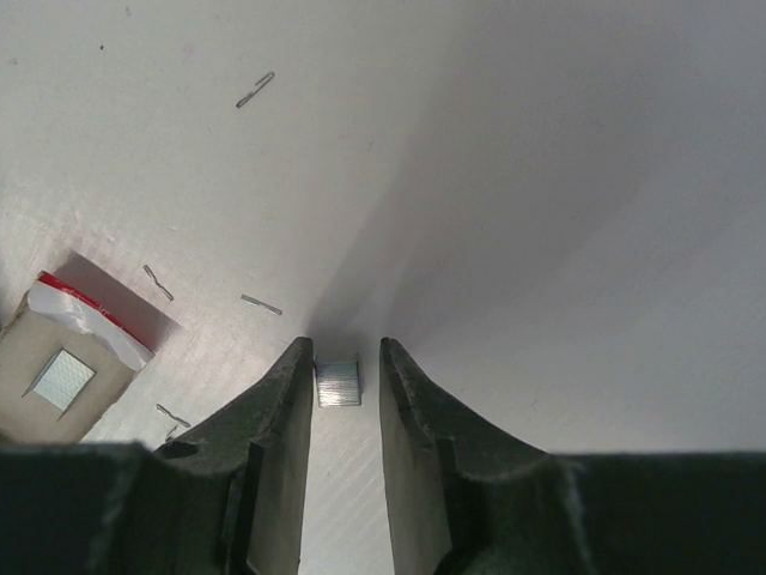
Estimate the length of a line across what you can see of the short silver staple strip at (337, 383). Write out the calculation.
Real span ~ 1.5 cm
Edges: (336, 361), (340, 407)
Apparent span = sqrt((340 - 336)**2 + (407 - 361)**2) = 46 px
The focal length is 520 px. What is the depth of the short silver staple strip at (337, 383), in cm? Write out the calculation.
Depth = focal length * real span / apparent span = 520 * 1.5 / 46 = 17.0 cm
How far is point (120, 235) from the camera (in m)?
0.14
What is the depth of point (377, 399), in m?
0.16
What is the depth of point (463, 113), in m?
0.13
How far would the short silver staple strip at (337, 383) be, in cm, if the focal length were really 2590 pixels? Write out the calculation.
Depth = focal length * real span / apparent span = 2590 * 1.5 / 46 = 84.5 cm
